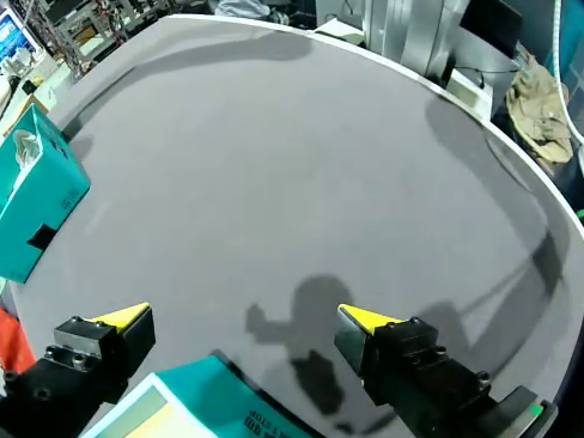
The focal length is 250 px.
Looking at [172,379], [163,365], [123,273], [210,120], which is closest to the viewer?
[172,379]

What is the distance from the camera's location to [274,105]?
423mm

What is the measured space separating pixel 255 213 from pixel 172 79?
0.424 metres

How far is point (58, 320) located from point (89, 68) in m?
2.639

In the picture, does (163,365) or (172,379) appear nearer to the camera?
(172,379)

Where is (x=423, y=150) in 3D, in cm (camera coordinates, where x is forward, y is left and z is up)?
(37.3, -22.2, 11.2)

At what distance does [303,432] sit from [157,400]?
17.5cm

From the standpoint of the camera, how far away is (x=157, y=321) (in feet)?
0.954

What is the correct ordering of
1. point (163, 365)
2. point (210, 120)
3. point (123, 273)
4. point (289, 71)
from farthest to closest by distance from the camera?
1. point (289, 71)
2. point (210, 120)
3. point (123, 273)
4. point (163, 365)

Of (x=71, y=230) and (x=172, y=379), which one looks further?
(x=71, y=230)

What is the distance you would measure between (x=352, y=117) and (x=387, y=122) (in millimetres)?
63

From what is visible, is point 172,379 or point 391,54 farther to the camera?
point 391,54

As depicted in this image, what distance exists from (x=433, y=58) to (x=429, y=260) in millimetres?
730

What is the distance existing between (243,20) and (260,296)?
77.3cm

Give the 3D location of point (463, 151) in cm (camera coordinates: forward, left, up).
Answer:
(37.1, -31.7, 11.9)

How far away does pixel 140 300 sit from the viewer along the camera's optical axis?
0.302 m

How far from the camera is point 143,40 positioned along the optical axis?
0.640 meters

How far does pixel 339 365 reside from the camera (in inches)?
10.44

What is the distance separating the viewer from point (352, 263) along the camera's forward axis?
0.312m

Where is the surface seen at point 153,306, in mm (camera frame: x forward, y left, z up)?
(298, 188, -124)

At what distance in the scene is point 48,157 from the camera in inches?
10.58

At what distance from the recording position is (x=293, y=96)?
0.431 meters

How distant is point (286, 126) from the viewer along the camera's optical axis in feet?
1.316
